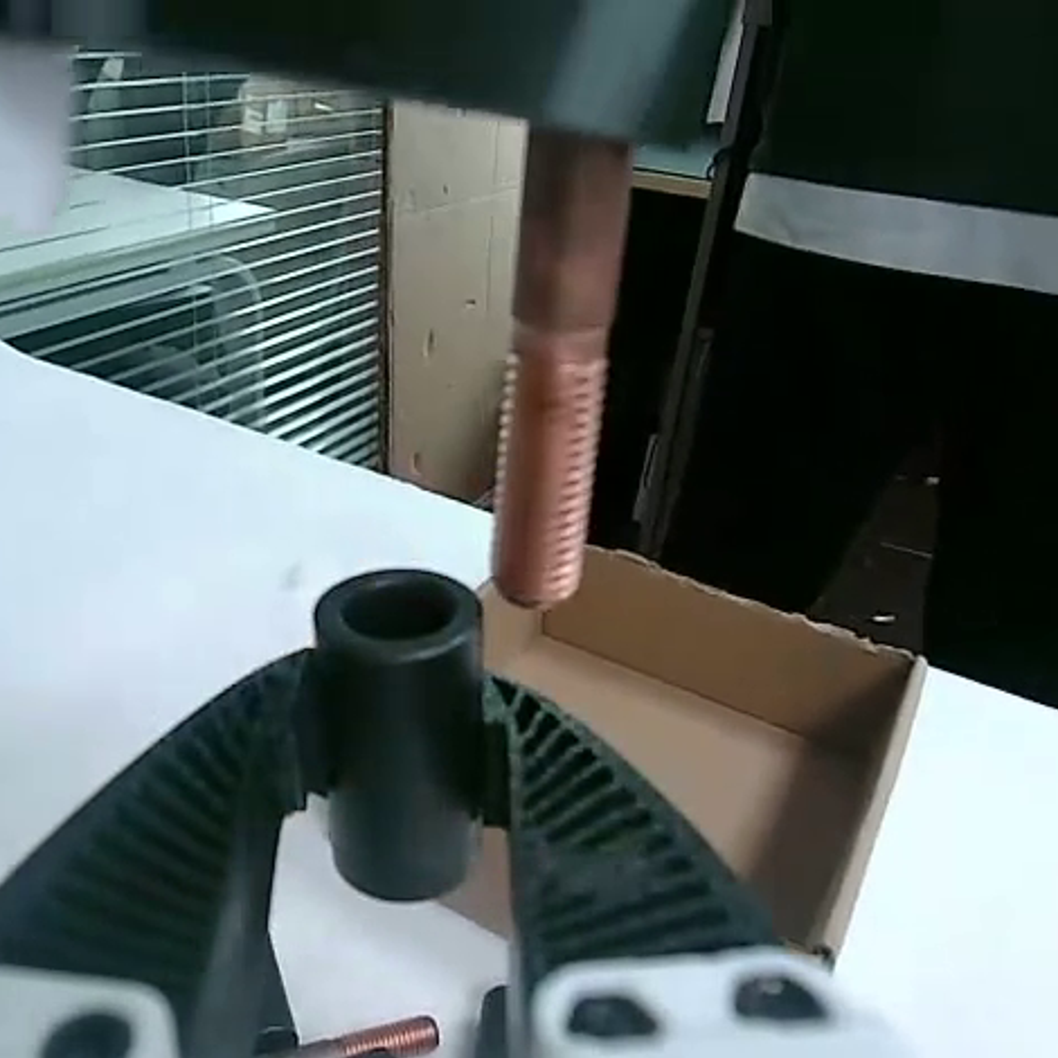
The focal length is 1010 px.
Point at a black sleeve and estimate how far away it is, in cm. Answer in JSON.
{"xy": [401, 759], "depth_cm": 12.4}
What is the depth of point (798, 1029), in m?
0.073
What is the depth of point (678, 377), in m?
1.123
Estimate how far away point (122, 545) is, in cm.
48.8
